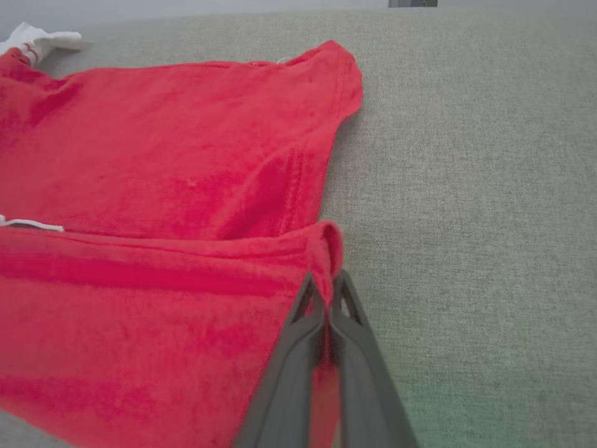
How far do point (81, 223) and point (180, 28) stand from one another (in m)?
0.201

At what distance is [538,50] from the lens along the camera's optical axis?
0.220 m

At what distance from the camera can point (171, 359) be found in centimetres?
13.7

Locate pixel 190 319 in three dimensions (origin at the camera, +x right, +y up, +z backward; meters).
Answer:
(-0.048, -0.043, -0.141)

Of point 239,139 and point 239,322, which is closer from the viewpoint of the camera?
point 239,322

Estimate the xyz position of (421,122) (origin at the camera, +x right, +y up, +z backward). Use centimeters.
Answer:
(7.7, 6.3, -18.7)

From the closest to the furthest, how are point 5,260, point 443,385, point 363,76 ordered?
point 443,385, point 5,260, point 363,76

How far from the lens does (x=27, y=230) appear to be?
161 mm

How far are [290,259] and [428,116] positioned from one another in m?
0.131

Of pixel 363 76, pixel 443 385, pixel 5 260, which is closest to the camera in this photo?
pixel 443 385

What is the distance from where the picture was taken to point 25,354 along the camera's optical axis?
0.144 meters

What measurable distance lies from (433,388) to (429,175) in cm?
10.7

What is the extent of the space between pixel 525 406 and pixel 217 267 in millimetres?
143

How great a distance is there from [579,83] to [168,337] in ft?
0.995

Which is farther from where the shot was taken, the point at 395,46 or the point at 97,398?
the point at 395,46

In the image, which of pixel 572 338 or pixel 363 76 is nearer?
pixel 572 338

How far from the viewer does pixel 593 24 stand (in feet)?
0.788

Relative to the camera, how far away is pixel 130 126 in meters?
0.200

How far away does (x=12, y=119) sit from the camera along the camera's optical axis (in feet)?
0.685

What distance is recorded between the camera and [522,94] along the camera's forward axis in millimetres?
195

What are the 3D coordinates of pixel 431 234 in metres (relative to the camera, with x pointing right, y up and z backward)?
(0.068, -0.006, -0.152)

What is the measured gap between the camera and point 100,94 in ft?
0.716

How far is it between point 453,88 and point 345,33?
10.2 cm
